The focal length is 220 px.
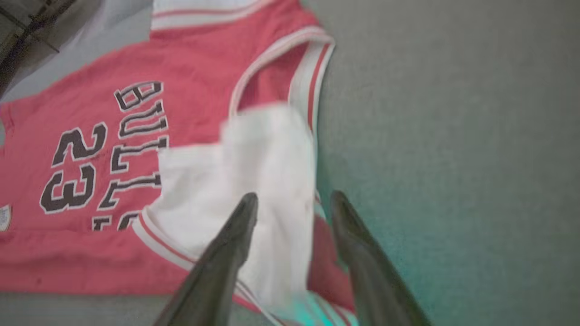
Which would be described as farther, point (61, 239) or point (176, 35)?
point (176, 35)

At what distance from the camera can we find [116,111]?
0.737 feet

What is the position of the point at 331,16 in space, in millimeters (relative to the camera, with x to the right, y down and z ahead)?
(35, -140, 186)

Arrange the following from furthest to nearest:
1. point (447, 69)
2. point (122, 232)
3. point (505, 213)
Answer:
point (122, 232) > point (447, 69) > point (505, 213)

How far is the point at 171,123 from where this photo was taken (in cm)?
19.3

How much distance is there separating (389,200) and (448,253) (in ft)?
0.134

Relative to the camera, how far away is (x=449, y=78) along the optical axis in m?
0.142

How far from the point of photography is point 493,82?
13.4cm

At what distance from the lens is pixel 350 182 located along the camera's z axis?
140mm

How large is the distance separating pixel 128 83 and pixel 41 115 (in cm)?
16.7

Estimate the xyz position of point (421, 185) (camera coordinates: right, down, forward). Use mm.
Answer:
(77, 2, 129)

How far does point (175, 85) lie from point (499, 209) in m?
0.260

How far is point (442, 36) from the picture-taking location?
0.500 feet

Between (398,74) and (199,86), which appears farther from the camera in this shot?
(199,86)

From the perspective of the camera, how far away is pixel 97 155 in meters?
0.211

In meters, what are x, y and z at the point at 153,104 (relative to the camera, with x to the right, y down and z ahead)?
(-0.129, -0.073, 0.208)

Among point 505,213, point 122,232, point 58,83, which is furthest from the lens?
point 58,83

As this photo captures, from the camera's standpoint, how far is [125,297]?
0.168 meters

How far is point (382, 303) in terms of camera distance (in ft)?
0.204

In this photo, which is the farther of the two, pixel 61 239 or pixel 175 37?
pixel 175 37

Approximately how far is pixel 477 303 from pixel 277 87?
0.179m

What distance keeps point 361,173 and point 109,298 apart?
21.6 centimetres

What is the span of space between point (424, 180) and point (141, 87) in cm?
26.6
